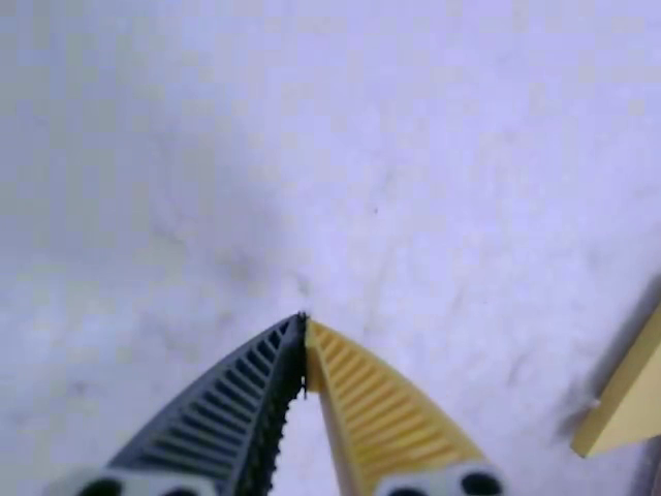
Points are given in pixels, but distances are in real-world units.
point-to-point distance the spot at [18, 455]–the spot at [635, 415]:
189 millimeters.
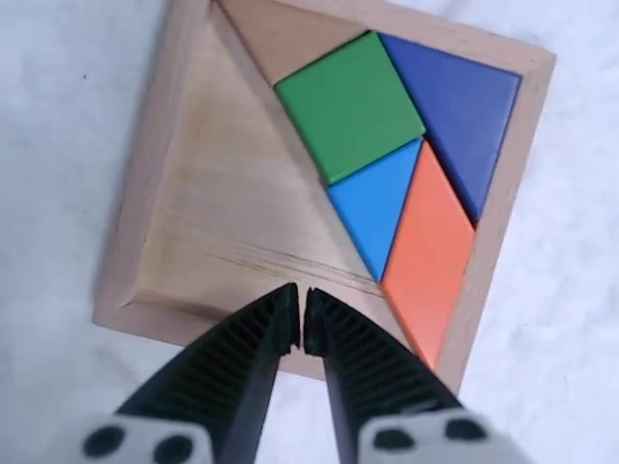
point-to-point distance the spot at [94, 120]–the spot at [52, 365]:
80 millimeters.
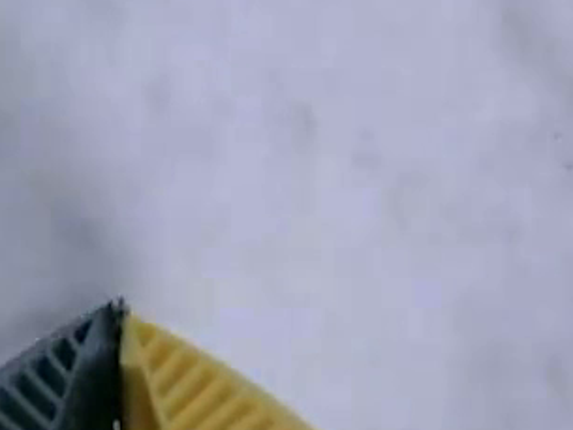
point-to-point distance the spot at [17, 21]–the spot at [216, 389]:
55 millimeters.
